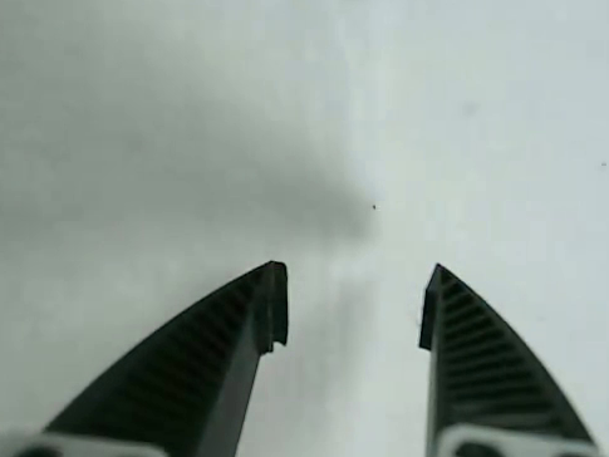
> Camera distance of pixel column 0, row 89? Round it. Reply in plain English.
Pixel column 0, row 89 sits about 13 centimetres away.
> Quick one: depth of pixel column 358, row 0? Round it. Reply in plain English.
Depth: 12 centimetres.
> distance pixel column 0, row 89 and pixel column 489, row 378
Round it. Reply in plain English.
Somewhere around 12 centimetres.
